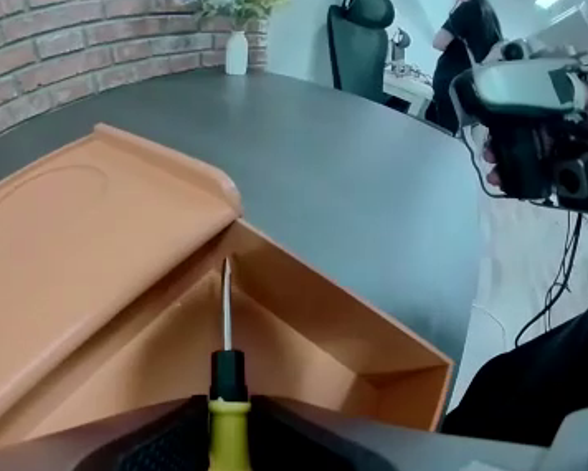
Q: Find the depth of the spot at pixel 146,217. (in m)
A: 0.095 m
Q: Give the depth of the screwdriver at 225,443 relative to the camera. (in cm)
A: 7.7 cm
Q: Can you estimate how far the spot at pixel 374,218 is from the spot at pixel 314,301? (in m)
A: 0.163 m
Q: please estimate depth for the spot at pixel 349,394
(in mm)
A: 119 mm
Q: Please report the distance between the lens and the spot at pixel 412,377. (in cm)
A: 10.6 cm
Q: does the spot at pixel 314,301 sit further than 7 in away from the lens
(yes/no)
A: no
